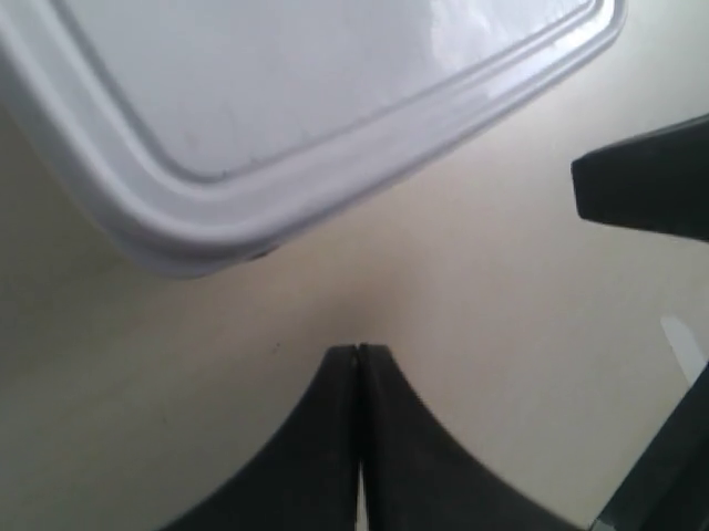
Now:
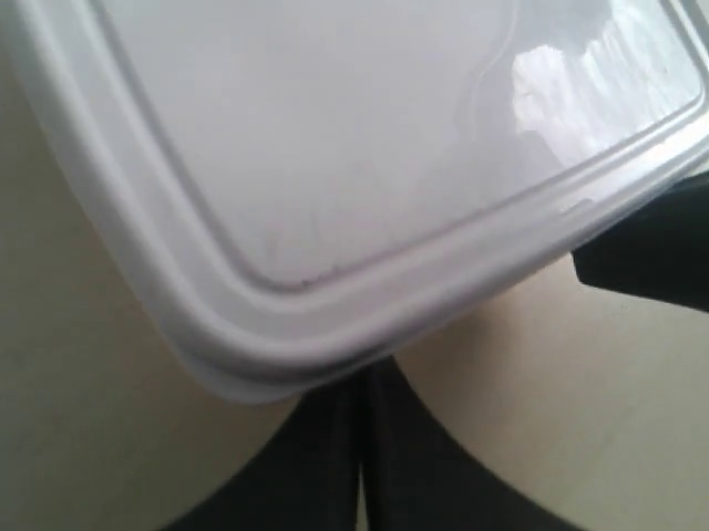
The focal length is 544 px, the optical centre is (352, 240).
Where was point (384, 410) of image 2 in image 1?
on the gripper
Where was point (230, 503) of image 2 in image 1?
on the gripper
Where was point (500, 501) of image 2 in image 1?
on the gripper
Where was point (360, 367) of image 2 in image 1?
on the gripper
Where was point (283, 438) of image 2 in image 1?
on the gripper
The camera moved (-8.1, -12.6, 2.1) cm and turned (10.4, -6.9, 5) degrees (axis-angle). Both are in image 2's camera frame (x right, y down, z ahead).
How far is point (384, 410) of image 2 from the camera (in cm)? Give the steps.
Same point in image 1: it moves with the camera, so can't triangulate
Depth by eye ≈ 8.7 cm
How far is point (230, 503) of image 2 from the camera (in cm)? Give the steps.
Same point in image 1: it moves with the camera, so can't triangulate
Depth by eye ≈ 6.3 cm
